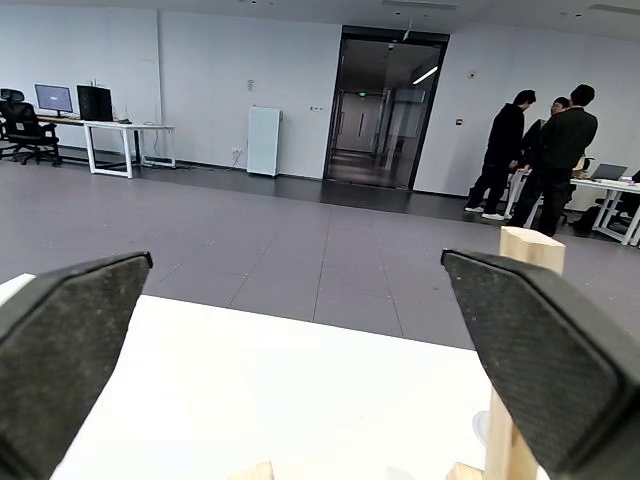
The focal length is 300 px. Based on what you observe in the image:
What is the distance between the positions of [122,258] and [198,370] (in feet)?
1.005

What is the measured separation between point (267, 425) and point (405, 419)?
146mm

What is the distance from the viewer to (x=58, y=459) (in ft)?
0.245

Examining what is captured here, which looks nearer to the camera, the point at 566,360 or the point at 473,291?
the point at 566,360

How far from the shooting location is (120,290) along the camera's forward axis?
0.310 feet

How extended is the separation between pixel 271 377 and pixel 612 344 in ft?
1.136

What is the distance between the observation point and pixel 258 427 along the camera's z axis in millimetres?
299

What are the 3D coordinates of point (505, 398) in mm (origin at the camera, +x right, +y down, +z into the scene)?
(52, 40, 83)

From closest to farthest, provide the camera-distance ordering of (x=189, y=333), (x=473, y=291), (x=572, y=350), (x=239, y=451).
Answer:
(x=572, y=350)
(x=473, y=291)
(x=239, y=451)
(x=189, y=333)

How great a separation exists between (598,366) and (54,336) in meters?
0.120

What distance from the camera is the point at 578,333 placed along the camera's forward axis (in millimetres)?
64

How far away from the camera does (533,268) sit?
0.078 meters

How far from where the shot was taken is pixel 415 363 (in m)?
0.411

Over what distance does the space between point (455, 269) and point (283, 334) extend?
36.5 centimetres

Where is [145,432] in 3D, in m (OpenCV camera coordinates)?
(-0.160, 0.169, 0.284)

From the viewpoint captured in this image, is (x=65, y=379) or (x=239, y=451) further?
(x=239, y=451)

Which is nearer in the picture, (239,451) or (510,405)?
(510,405)

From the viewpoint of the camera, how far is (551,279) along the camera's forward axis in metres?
0.074

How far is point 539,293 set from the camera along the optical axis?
0.071 metres

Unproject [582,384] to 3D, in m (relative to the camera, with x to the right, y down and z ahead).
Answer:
(0.056, 0.028, 0.064)

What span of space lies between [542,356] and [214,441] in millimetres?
299

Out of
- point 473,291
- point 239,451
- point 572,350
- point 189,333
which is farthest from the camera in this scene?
point 189,333

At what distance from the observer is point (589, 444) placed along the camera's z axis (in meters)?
0.063
